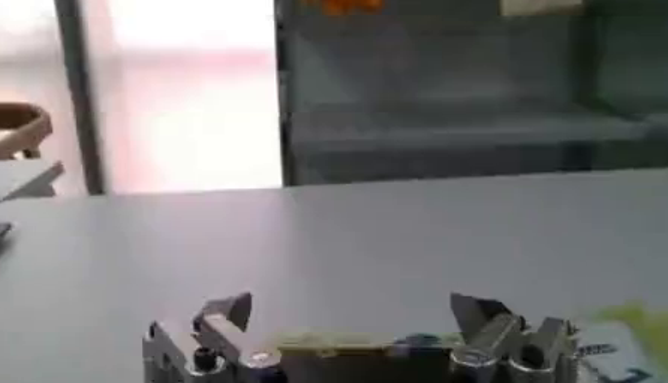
The actual distance between the spot at (x=24, y=204) and the spot at (x=568, y=234) is close to 24 in.
The spot at (x=626, y=299) lies at a distance from the spot at (x=511, y=289) of about 3 in.
The 3D distance between the spot at (x=366, y=187) and the spot at (x=141, y=56) comes to 51 in.
Along the camera's viewing axis, the spot at (x=141, y=56) is 64 in out.
In camera coordinates, the spot at (x=568, y=234) has a depth of 19 in.
Seen from the camera, of the spot at (x=626, y=299) and the spot at (x=24, y=204) the further one is the spot at (x=24, y=204).
The spot at (x=366, y=187) has a depth from the camera of 25 in.
From the lens, the spot at (x=511, y=289) is about 15 in away.
